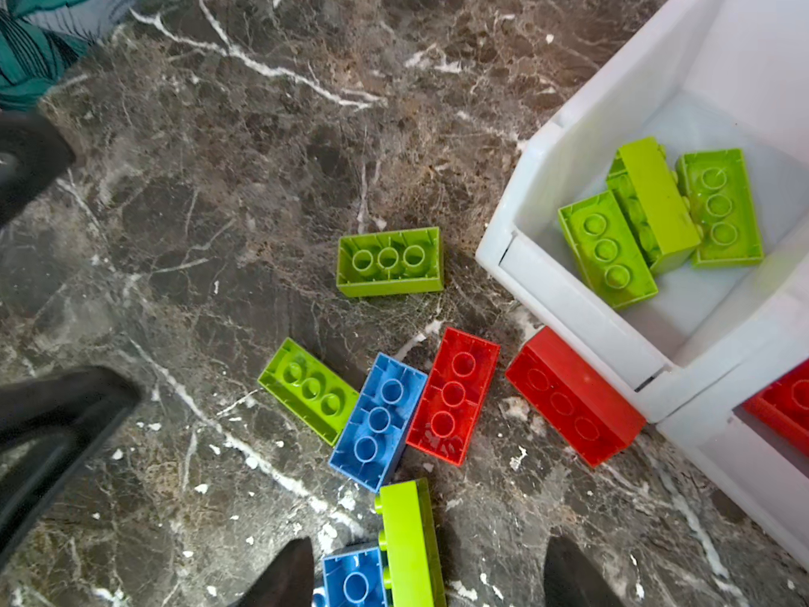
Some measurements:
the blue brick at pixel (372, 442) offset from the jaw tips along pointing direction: 116 mm
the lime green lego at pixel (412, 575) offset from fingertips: Left 5 mm, down 97 mm, forward 61 mm
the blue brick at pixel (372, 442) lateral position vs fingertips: Left 28 mm
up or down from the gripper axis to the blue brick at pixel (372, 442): Down
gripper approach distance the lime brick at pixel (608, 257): 157 mm
